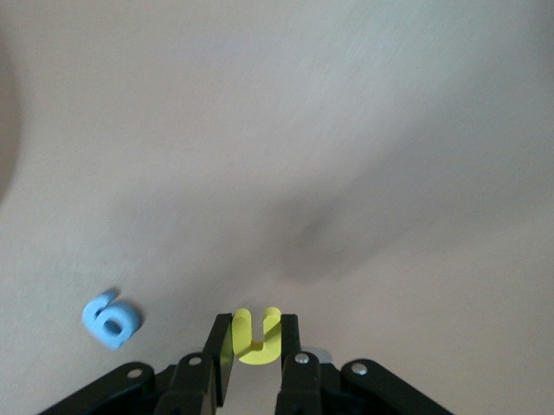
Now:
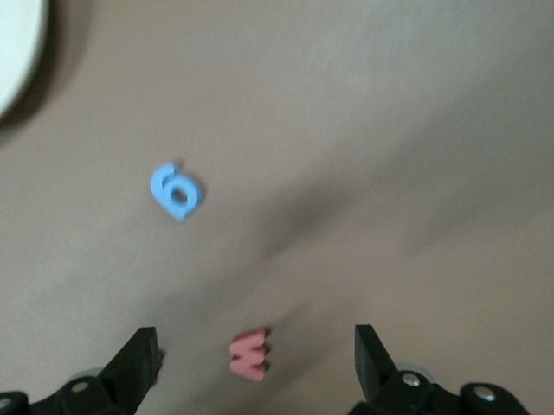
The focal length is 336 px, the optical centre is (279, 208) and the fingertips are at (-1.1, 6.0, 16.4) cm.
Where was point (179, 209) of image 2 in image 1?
[113, 339]
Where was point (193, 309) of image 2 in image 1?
out of view
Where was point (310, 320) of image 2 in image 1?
out of view
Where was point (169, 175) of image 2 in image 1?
[102, 306]
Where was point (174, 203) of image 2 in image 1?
[107, 334]
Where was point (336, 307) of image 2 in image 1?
out of view
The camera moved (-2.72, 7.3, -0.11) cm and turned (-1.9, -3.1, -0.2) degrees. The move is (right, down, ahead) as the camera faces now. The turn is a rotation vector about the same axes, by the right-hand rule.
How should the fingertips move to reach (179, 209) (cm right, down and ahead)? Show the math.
Same point in image 1: (113, 339)
Lens distortion: small
Without the rotation = (113, 339) rotated by (1.9, 3.1, 0.2) degrees = (136, 323)
Shift in y = 323 - 209 = 114 px
Pixels from centre = 323 - 208 = 115 px
Depth = (focal length · move down - pixels from centre · move ahead) / shift = (336 · 7.3 - 115 · (-0.11)) / 114 = (2452.8 - (-12.65)) / 114 = 2465.45 / 114 = 21.6 cm
Right of the camera = (x - centre x) · depth / focal length = (179 - 279) · 21.6 / 336 = -6.4 cm
Down from the camera = (y - centre y) · depth / focal length = (209 - 208) · 21.6 / 336 = 0.1 cm
From the fingertips = (right, down, depth) - fingertips = (-6.4, 0.1, 21.6) - (-1.1, 6.0, 16.4) = (-5.3, -5.9, 5.2) cm
If I closed now, would that point be between the fingertips? no
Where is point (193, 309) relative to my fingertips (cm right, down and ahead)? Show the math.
Same point in image 1: out of view, so can't triangulate
Depth ≈ 23.3 cm
Right of the camera = (x - centre x) · depth / focal length = (193 - 279) · 23.3 / 336 = -6.0 cm
Down from the camera = (y - centre y) · depth / focal length = (309 - 208) · 23.3 / 336 = 7.0 cm
From the fingertips = (right, down, depth) - fingertips = (-6.0, 7.0, 23.3) - (-1.1, 6.0, 16.4) = (-4.9, 1.0, 6.9) cm
If I closed now, would that point be between the fingertips? no
